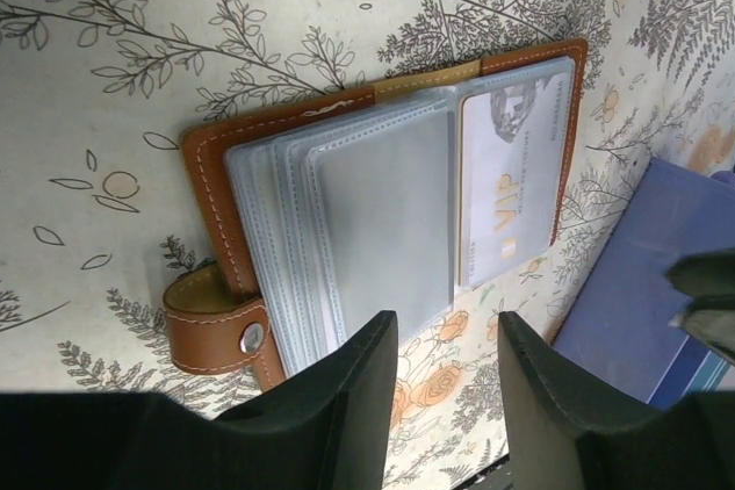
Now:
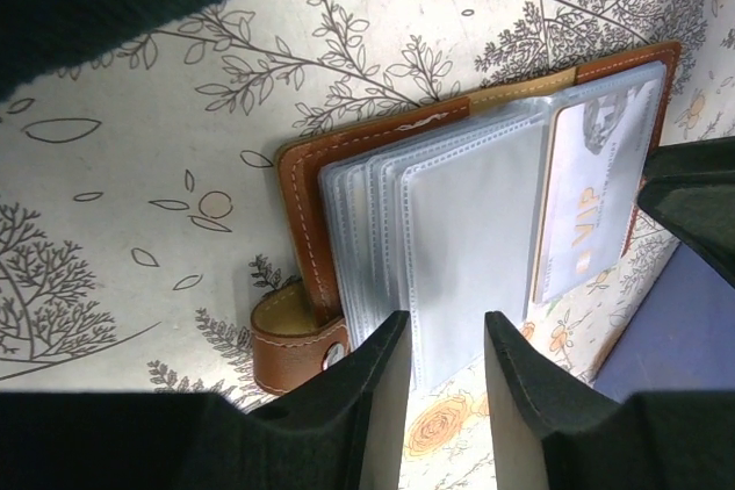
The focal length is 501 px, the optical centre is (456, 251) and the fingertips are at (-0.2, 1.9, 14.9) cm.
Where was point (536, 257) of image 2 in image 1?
[456, 241]
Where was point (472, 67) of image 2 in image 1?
[375, 58]
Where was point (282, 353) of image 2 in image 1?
[196, 330]
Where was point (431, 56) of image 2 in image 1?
[332, 46]
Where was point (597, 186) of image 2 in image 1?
[514, 173]
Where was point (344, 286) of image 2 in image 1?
[260, 267]
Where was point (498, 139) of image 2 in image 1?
[403, 123]
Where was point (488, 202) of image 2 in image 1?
[399, 184]
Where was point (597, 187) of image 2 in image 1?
[514, 174]
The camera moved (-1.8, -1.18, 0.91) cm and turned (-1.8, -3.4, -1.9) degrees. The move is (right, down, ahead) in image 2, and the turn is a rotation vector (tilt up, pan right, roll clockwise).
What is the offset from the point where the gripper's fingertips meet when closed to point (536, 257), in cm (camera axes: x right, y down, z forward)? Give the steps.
In image 1: (456, 241)
Lens distortion: small
Without the rotation = (456, 241) rotated by (1.8, 3.4, 1.9) degrees = (486, 226)
Parallax in x = 486 - 536 = -50 px
Pixels from centre = 486 - 456 = 30 px
Depth = (focal length × move right - pixels from centre × move ahead) / parallax = (501 × (-1.8) - 30 × 0.91) / (-50) = (-901.8 - 27.3) / (-50) = -929.1 / (-50) = 18.6 cm
Right of the camera = (x - centre x) × depth / focal length = (536 - 456) × 18.6 / 501 = 3.0 cm
Down from the camera = (y - centre y) × depth / focal length = (257 - 251) × 18.6 / 501 = 0.2 cm
Offset = (right, down, depth) - fingertips = (3.0, 0.2, 18.6) - (-0.2, 1.9, 14.9) = (3.2, -1.7, 3.7) cm
Is that point where the fingertips would close? no
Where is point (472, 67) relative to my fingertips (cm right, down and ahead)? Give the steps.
In image 1: (375, 58)
Lens distortion: small
Without the rotation = (375, 58) rotated by (1.8, 3.4, 1.9) degrees = (411, 39)
Parallax in x = 411 - 472 = -61 px
Pixels from centre = 411 - 456 = -45 px
Depth = (focal length × move right - pixels from centre × move ahead) / parallax = (501 × (-1.8) - (-45) × 0.91) / (-61) = (-901.8 - (-40.95)) / (-61) = -860.85 / (-61) = 14.1 cm
Right of the camera = (x - centre x) × depth / focal length = (472 - 456) × 14.1 / 501 = 0.5 cm
Down from the camera = (y - centre y) × depth / focal length = (67 - 251) × 14.1 / 501 = -5.2 cm
Offset = (right, down, depth) - fingertips = (0.5, -5.2, 14.1) - (-0.2, 1.9, 14.9) = (0.7, -7.1, -0.8) cm
Is that point where the fingertips would close? no
